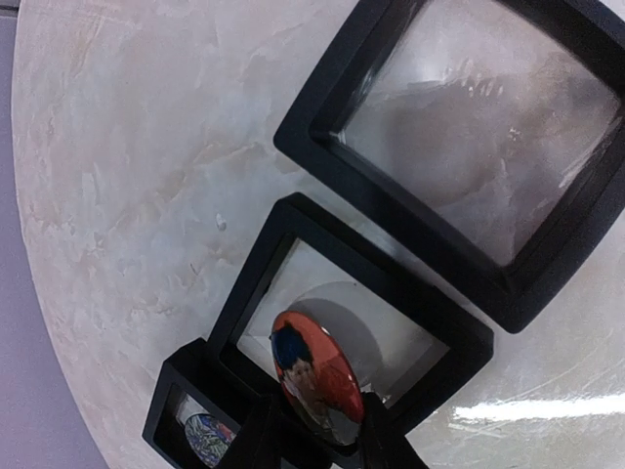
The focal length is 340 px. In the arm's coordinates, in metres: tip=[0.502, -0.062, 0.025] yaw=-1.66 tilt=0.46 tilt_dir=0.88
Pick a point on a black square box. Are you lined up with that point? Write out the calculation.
Black square box: pixel (513, 292)
Where the gripper would land: (312, 407)
Gap right in the picture ~ 0.047 m
Gap up in the picture ~ 0.044 m
Picture right, in the arm's axes = (cos(yaw), sin(yaw)) = (cos(-1.66), sin(-1.66)) = (-0.089, -0.996)
Picture up, in the arm's axes = (-sin(yaw), cos(yaw)) = (0.996, -0.089)
Move = gap right * picture right + gap up * picture up = 0.047 * (-0.089, -0.996) + 0.044 * (0.996, -0.089) = (0.040, -0.051) m
New position = tip + move = (0.502, -0.062) + (0.040, -0.051) = (0.542, -0.113) m
Distance to move = sqrt(0.040**2 + (-0.051)**2) = 0.065 m
Lined up (within 0.02 m)? 0.065 >= 0.02, so no
